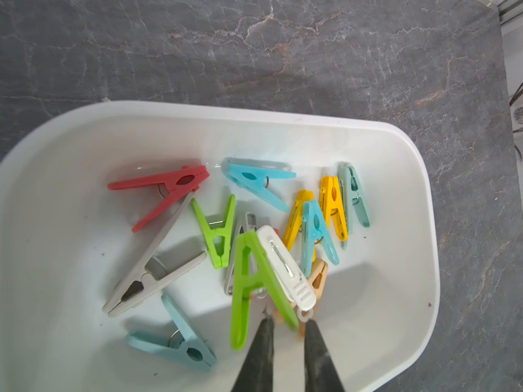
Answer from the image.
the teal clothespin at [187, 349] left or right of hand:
Left.
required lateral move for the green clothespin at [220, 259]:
Left.
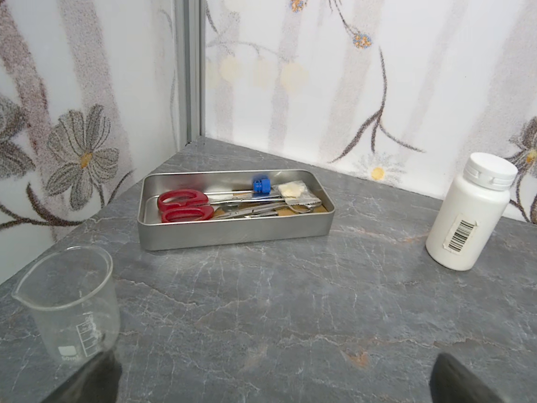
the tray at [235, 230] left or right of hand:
Left.
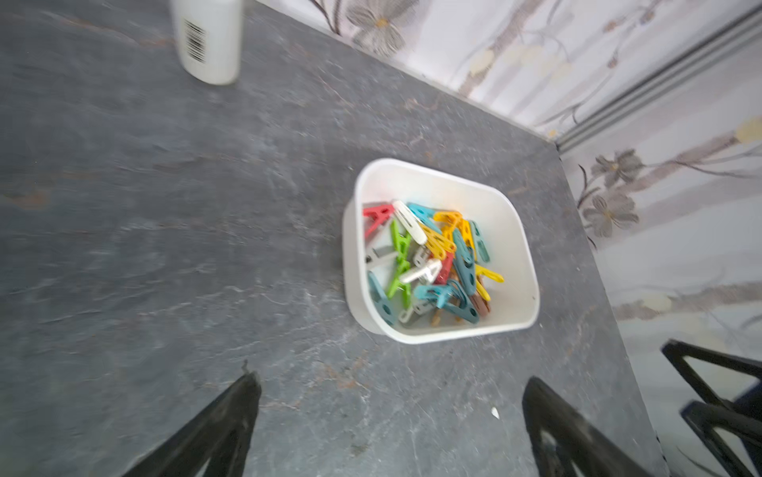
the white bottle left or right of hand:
Left.
